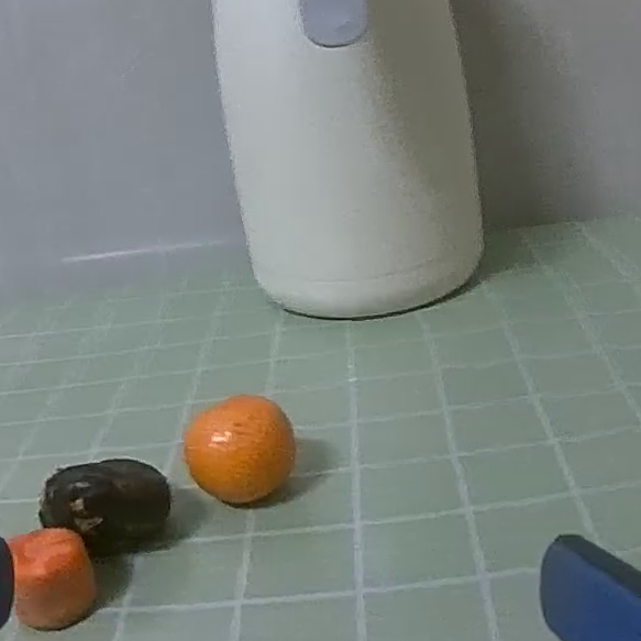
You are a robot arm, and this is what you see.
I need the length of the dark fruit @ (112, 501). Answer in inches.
1.7 inches
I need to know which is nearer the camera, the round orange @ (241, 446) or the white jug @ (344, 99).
the round orange
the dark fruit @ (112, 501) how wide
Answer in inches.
1.2 inches
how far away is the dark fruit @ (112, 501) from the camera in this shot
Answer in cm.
25.1 centimetres
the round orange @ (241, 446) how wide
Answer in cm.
3.8 centimetres
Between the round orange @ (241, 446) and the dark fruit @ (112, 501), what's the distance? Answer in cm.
4.6 centimetres
